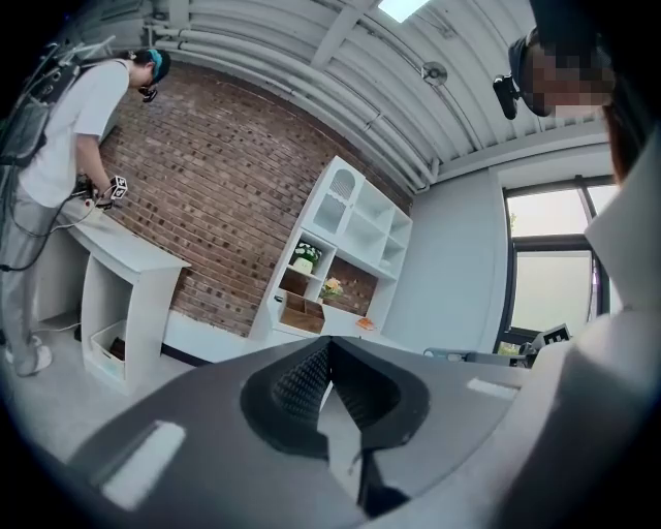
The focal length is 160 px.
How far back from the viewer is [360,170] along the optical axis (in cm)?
160.9

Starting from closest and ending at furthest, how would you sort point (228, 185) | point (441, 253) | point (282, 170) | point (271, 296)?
point (271, 296), point (228, 185), point (282, 170), point (441, 253)

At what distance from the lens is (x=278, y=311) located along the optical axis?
73.1cm

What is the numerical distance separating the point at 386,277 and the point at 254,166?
1510mm

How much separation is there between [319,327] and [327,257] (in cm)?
54.1

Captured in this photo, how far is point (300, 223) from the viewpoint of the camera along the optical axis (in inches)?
38.72

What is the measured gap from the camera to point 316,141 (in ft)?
4.409

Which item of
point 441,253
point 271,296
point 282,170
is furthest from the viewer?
point 441,253

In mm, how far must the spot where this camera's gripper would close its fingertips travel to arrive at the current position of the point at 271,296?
872

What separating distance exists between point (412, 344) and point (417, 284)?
0.624 meters

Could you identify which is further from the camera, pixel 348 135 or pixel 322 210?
pixel 348 135

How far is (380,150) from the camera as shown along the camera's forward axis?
5.013 ft

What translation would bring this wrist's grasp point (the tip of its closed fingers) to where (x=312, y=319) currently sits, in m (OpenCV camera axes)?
(-0.086, 0.203, 0.547)

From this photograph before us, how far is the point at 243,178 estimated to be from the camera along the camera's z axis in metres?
1.055

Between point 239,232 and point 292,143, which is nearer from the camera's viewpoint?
point 239,232

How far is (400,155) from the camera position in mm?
1572

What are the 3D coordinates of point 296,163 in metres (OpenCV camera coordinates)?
(-0.301, -0.887, 1.260)

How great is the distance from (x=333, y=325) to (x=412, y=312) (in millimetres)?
950

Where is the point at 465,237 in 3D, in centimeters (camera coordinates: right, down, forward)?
(137.8, -25.0, 128.8)

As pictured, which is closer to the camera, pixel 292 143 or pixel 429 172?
pixel 292 143

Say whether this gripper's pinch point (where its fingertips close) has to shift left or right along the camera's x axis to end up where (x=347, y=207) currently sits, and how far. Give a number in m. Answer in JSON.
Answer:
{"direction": "right", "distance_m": 0.121}

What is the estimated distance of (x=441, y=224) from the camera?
5.160 feet

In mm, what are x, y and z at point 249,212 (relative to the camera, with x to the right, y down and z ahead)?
(-623, -381, 1096)

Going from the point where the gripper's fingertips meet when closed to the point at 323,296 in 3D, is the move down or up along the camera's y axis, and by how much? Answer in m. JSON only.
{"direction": "down", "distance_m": 0.208}

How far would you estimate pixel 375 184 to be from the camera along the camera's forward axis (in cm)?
171.0

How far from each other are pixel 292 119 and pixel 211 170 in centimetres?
95.1

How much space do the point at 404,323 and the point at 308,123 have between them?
2.318m
